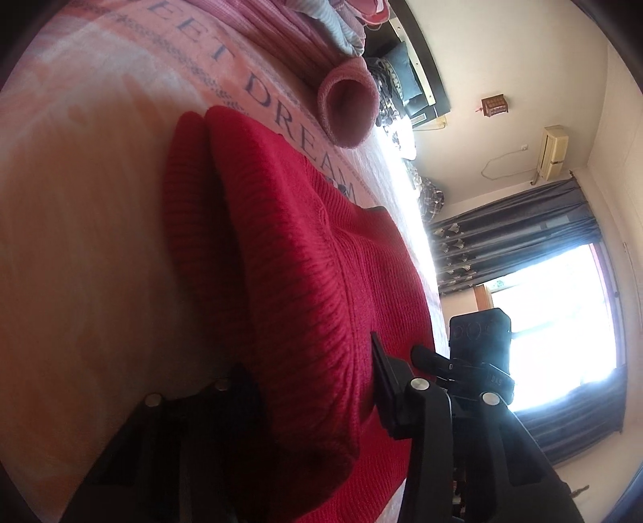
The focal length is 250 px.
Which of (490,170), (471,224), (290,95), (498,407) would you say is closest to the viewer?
(498,407)

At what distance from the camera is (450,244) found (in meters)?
2.664

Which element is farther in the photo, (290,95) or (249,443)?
(290,95)

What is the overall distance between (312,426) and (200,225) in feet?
0.274

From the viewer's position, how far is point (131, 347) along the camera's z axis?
58mm

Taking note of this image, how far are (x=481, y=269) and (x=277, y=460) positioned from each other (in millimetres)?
2927

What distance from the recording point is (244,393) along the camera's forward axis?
7.4 centimetres

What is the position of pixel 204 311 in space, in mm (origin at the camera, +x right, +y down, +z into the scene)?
(-46, 15, 88)

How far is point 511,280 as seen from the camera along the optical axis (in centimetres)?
220.5

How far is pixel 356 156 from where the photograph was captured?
1.230 ft

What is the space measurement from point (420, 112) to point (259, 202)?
2039 mm

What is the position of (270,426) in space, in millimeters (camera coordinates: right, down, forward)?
(-18, 55, 76)

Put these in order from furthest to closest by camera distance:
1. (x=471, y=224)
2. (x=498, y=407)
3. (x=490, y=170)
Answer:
(x=471, y=224), (x=490, y=170), (x=498, y=407)

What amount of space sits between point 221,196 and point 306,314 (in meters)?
0.062

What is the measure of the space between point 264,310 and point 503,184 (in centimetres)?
338.5

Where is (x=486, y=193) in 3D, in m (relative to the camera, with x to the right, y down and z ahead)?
(2.117, -1.014, 2.519)

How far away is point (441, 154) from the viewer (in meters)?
2.005

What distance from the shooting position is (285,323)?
0.253 feet

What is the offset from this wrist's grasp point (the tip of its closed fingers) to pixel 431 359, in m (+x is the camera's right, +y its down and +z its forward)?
(0.093, 0.038, 0.053)

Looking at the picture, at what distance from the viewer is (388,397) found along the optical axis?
0.257 ft

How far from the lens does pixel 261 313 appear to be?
0.079 metres

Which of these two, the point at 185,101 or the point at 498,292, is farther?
the point at 498,292

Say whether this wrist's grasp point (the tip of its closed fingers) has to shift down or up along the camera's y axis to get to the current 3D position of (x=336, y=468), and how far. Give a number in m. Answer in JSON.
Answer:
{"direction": "down", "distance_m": 0.035}

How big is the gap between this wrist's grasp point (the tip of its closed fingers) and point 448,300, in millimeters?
2903

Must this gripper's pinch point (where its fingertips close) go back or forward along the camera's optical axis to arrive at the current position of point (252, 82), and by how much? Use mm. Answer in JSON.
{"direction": "forward", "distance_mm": 23}

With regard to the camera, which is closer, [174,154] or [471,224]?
[174,154]

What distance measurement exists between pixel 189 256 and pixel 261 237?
31 mm
